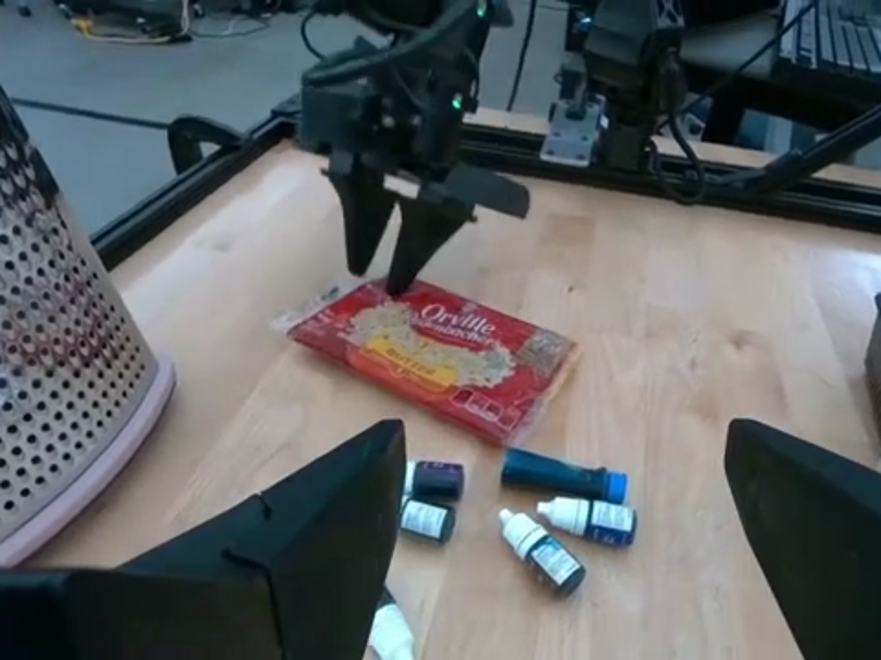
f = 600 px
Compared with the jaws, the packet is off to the left.
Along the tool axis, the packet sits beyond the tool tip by 0.255 m.
